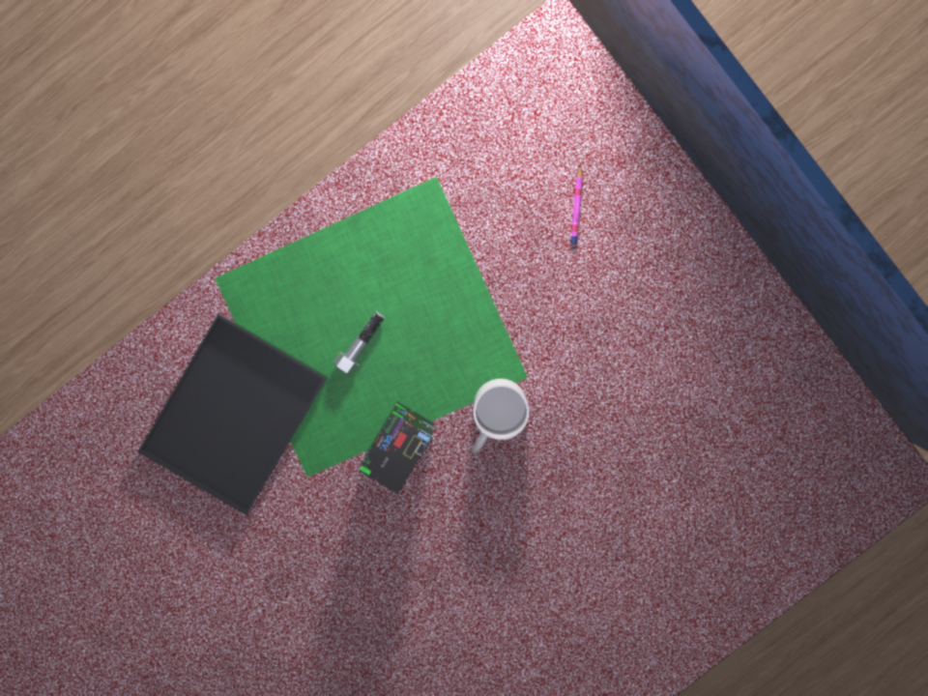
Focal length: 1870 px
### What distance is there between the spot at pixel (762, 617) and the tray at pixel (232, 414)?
Roughly 3 ft in a straight line.

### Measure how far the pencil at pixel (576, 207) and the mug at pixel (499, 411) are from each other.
I get 1 ft.

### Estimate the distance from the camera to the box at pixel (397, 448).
It's 9 ft away.

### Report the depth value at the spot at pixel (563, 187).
The camera is 9 ft from the spot at pixel (563, 187).

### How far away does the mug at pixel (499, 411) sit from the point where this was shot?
Roughly 9 ft from the viewpoint.

